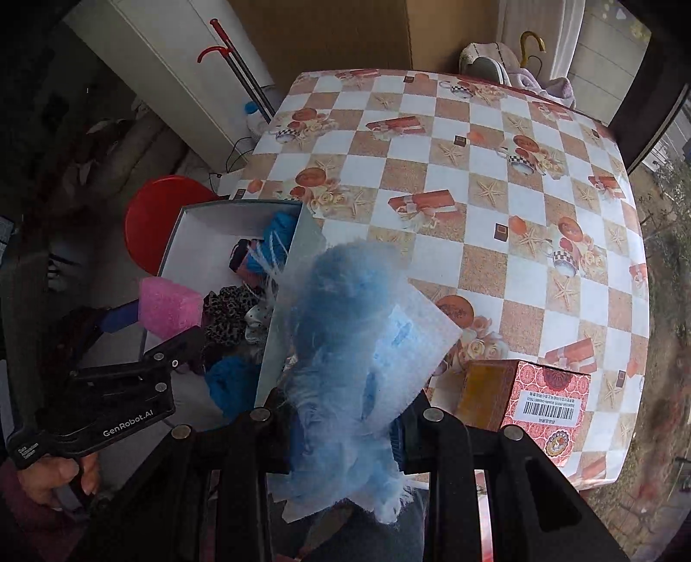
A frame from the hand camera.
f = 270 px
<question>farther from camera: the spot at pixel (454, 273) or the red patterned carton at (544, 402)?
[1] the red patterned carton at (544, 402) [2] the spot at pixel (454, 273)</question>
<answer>2</answer>
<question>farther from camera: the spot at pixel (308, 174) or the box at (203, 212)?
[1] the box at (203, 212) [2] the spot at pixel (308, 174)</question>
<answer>2</answer>
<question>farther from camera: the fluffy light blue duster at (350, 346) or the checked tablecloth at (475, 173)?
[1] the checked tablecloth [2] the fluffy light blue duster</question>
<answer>1</answer>
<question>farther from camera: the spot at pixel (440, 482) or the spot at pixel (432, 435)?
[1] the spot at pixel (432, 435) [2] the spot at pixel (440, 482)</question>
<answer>1</answer>
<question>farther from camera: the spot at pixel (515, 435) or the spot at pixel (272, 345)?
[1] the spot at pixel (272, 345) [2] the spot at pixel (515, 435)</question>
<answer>1</answer>
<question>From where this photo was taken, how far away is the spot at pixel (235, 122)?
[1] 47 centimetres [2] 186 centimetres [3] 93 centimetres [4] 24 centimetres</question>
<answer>3</answer>
